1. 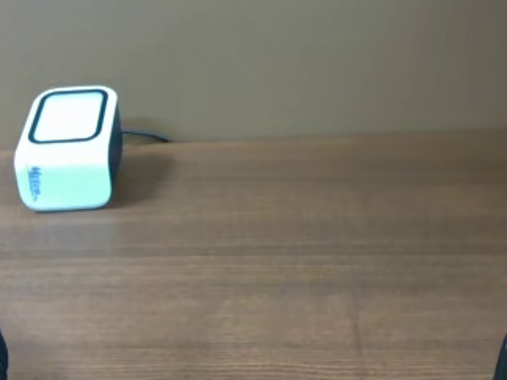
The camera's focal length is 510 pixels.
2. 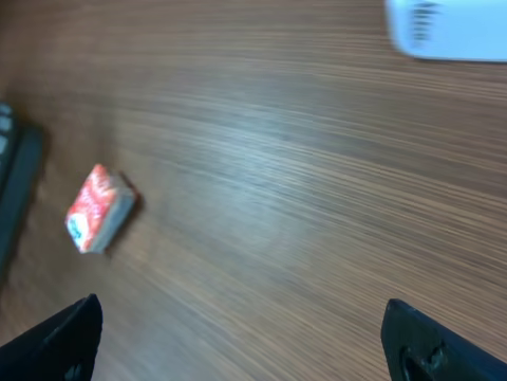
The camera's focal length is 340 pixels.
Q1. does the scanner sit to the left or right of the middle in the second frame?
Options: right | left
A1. right

